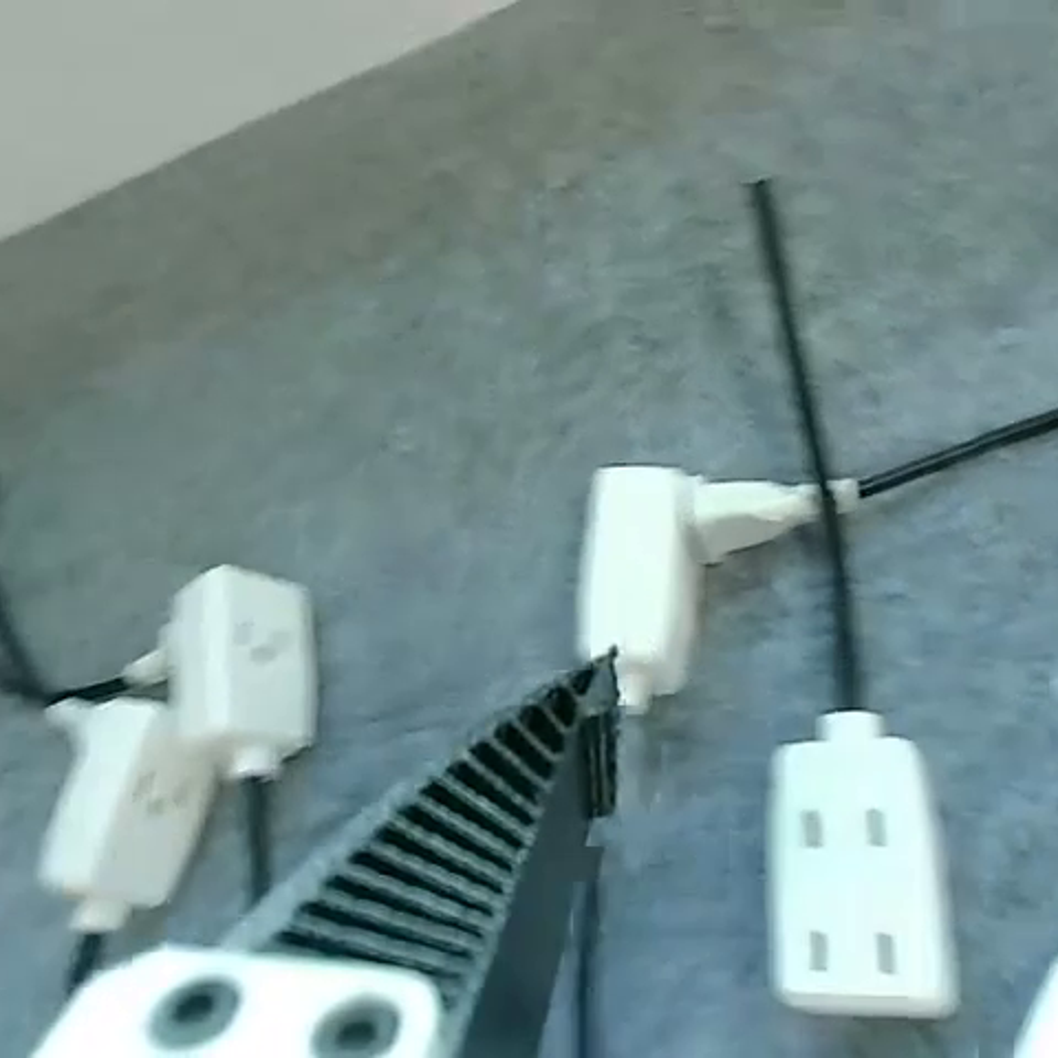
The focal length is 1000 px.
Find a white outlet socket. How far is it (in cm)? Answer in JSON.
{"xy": [849, 873], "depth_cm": 20.0}
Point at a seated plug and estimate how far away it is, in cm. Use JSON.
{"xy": [761, 512], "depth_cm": 26.5}
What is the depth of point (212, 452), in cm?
38.8
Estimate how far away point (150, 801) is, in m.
0.271
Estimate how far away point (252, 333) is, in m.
0.419
